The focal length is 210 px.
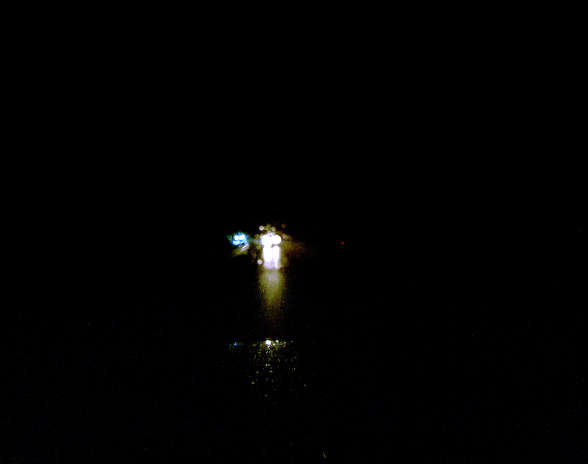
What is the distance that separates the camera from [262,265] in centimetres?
1092

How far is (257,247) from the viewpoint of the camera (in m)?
25.6

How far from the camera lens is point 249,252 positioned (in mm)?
17786

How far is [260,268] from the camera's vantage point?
10248mm

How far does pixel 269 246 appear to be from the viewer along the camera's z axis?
27951 millimetres

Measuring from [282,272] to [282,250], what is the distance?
35.8 ft

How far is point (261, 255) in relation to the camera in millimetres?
15712

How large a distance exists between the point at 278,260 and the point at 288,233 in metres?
31.0

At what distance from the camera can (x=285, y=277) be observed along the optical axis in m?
7.83

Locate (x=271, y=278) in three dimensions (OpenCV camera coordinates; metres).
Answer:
(-0.89, 1.68, 7.91)

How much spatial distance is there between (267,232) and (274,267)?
49822 millimetres

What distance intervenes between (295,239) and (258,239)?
12.7 m

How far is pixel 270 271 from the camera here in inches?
360

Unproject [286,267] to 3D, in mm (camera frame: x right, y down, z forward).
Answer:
(-412, 1624, 10159)

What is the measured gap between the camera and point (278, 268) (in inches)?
394

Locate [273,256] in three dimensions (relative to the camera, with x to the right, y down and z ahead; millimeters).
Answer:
(-1607, 1618, 15314)
